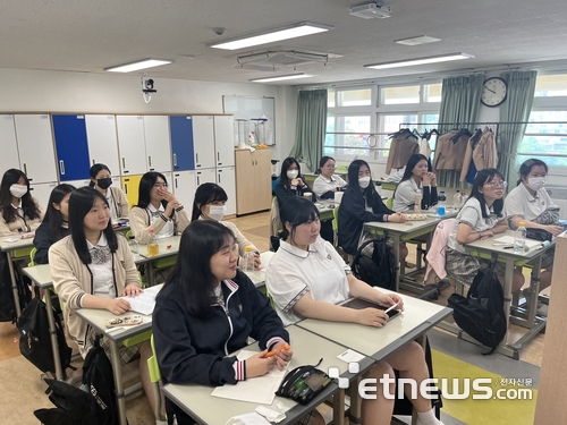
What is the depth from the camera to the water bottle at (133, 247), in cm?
347.3
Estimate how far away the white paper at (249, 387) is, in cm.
153.5
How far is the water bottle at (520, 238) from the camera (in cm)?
339.6
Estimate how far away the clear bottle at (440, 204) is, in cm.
495.7
